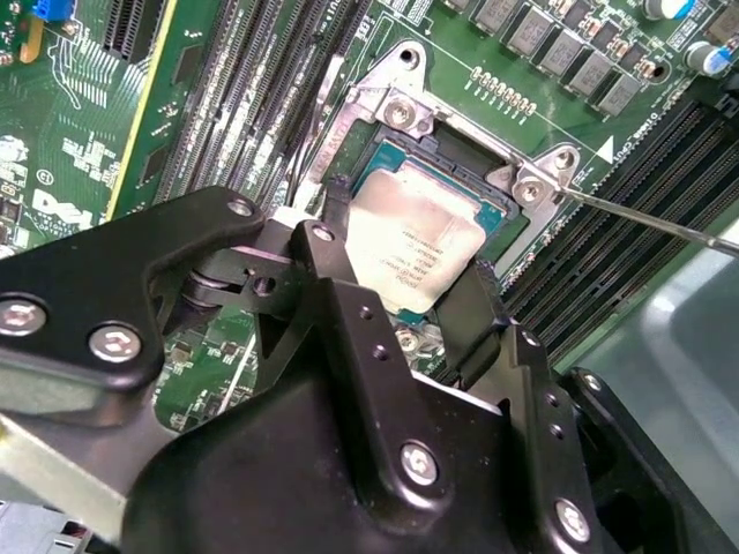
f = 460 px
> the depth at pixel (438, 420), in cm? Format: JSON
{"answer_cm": 8.0}
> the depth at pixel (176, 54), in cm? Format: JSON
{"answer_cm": 10.2}
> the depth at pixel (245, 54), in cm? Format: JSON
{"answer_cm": 12.3}
